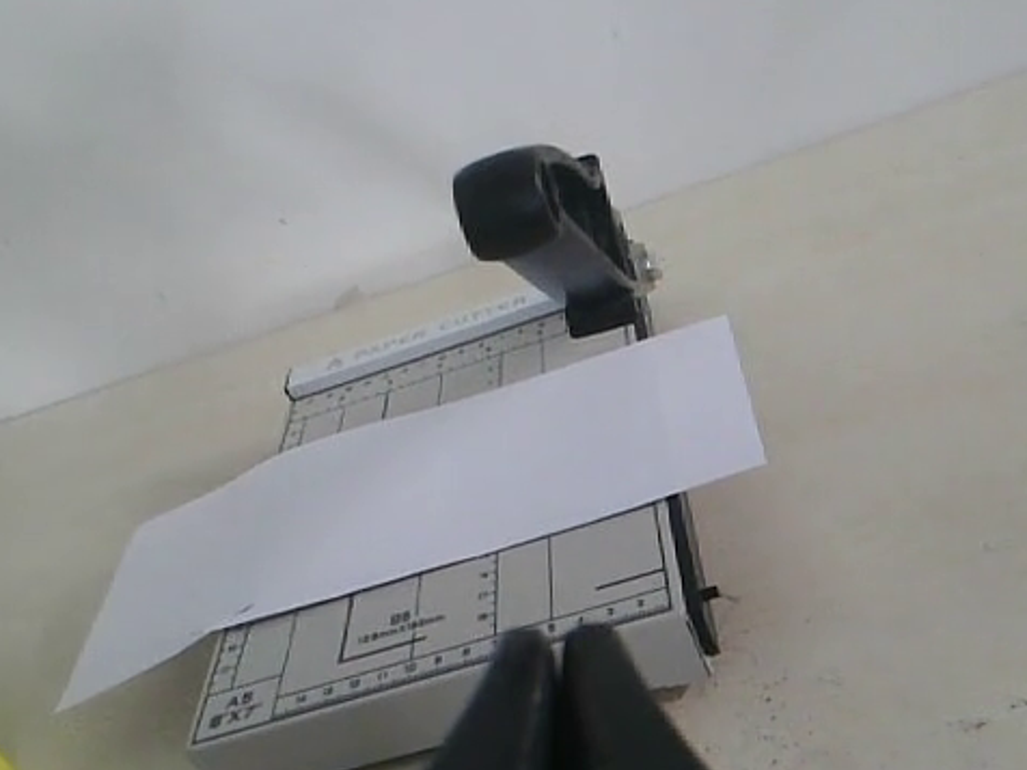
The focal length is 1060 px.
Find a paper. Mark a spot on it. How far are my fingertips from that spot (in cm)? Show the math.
Where the fingertips would meet: at (557, 698), depth ~ 12.0 cm
Paper: at (400, 497), depth ~ 42.7 cm
Ahead = object depth - fingertip depth = 42.7 - 12.0 = 30.7 cm
Right of the fingertips ~ -6.4 cm
Down from the fingertips ~ 0.1 cm
Straight-line distance = sqrt(ahead**2 + right**2 + down**2) = sqrt(30.7**2 + (-6.4)**2 + 0.1**2) = 31.4 cm
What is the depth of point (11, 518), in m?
0.610
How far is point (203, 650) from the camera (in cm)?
45.6
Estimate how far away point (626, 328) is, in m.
0.460
